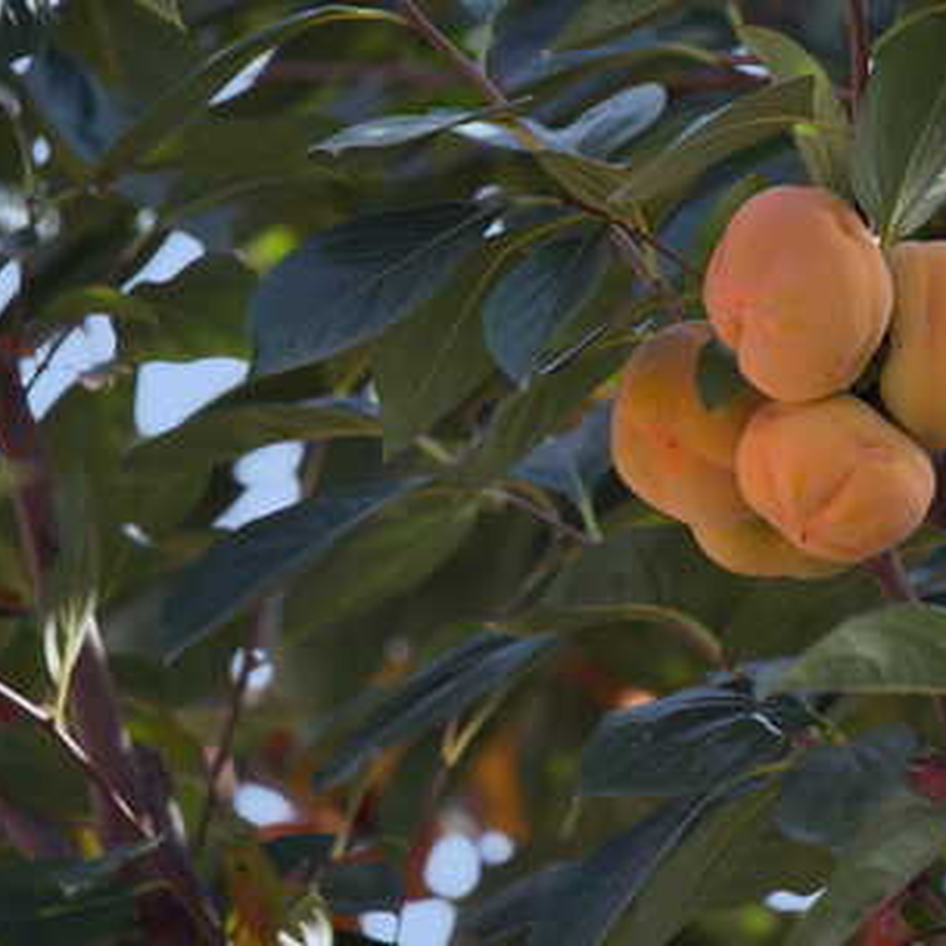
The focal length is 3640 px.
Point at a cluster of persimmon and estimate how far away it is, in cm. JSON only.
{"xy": [804, 387], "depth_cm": 117.5}
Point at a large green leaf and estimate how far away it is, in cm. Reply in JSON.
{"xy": [925, 664], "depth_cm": 112.6}
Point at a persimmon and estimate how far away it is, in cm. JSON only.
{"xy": [798, 294], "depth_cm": 114.8}
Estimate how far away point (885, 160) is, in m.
1.178
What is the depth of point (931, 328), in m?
1.180
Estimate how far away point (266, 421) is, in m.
1.519
